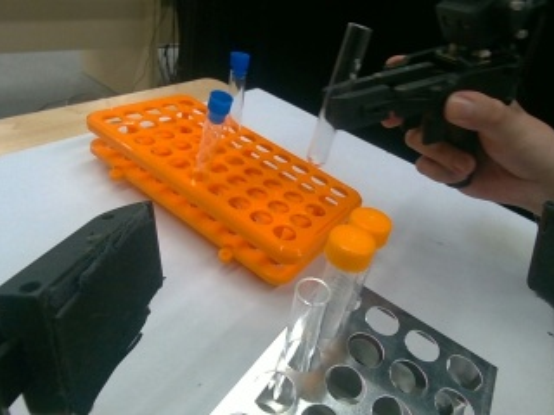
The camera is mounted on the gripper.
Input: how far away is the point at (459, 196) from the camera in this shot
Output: That's 48.3 centimeters.
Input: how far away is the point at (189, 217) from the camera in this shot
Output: That's 31.6 centimeters.
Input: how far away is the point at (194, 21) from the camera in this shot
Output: That's 135.7 centimeters.
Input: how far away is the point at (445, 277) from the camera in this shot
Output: That's 34.9 centimeters.
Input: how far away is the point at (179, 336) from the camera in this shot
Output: That's 25.2 centimeters.
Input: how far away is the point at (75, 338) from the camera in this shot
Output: That's 6.3 centimeters.
